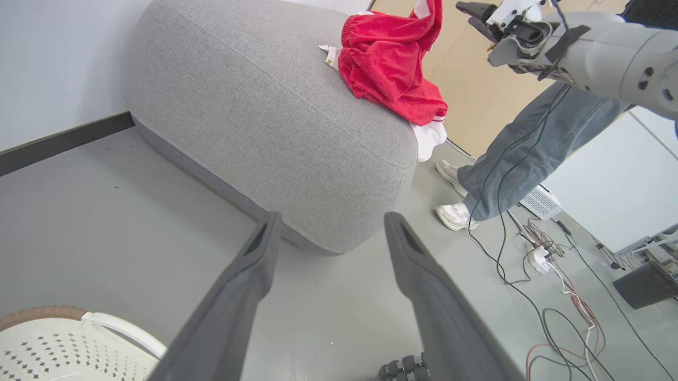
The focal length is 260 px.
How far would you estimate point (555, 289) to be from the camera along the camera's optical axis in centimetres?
116.4

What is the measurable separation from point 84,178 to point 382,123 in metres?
0.56

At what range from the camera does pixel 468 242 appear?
104.4 cm

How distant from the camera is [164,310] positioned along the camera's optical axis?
403 millimetres

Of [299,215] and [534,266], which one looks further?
[534,266]

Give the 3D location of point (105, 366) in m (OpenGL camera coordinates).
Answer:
(-0.261, -0.205, -0.276)

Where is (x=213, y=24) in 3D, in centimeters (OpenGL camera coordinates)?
(-19.0, 24.5, -39.0)

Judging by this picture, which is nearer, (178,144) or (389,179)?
(389,179)

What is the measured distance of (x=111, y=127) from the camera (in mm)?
552

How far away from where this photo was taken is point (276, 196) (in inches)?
18.43

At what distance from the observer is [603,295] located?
1.44 meters

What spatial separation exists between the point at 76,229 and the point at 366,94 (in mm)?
530

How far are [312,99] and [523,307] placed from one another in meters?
1.06

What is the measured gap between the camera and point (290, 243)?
0.62m

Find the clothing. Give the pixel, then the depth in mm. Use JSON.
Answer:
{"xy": [389, 63], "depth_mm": 408}

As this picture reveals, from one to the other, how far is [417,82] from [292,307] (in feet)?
1.61

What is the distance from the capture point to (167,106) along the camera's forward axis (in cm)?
43.9

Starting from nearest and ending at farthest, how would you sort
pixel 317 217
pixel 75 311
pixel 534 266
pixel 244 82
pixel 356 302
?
1. pixel 75 311
2. pixel 244 82
3. pixel 317 217
4. pixel 356 302
5. pixel 534 266

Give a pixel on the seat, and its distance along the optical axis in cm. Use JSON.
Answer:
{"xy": [254, 106], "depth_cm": 39.9}
